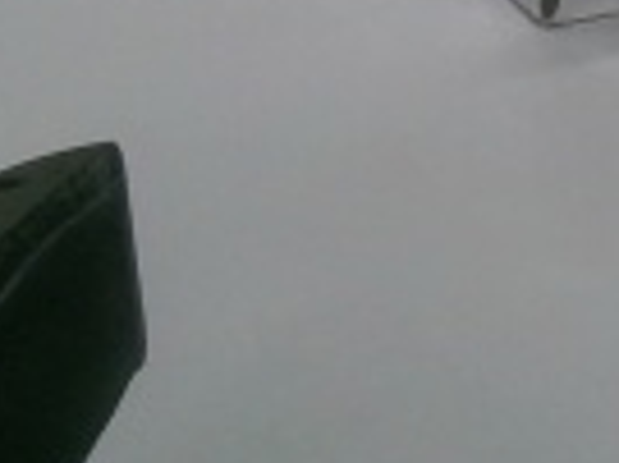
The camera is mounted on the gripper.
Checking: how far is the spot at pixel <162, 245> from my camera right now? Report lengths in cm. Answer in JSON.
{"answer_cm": 26.5}
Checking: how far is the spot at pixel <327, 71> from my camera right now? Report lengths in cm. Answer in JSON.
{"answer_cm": 32.5}
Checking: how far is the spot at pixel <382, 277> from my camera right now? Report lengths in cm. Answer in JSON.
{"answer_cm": 25.3}
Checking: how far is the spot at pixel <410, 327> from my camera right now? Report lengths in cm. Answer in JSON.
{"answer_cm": 23.9}
